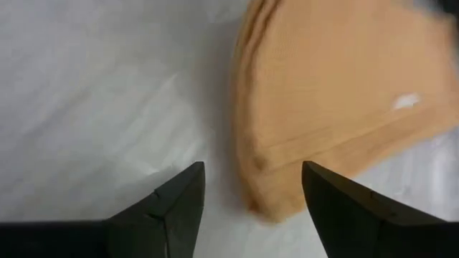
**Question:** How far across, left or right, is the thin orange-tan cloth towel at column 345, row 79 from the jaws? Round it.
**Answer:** 11 centimetres to the right

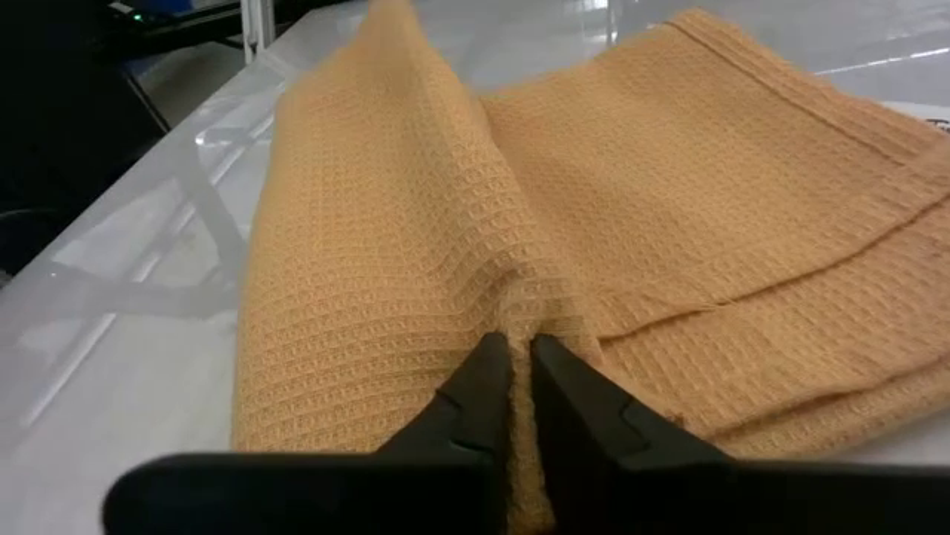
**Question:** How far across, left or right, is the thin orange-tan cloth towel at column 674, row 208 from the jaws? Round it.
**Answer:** 5 centimetres to the right

